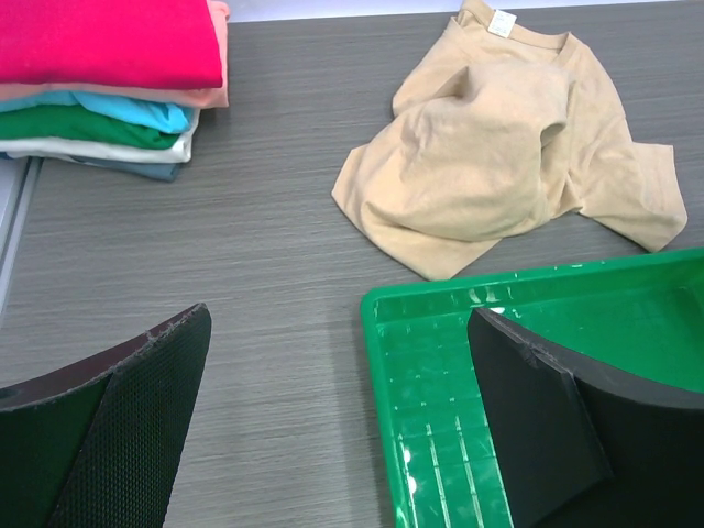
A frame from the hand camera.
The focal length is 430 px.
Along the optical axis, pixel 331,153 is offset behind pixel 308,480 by fifteen centimetres.
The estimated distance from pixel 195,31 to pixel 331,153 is nineteen centimetres.
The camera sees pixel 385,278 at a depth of forty-five centimetres.
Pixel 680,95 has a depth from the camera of fifty-seven centimetres.
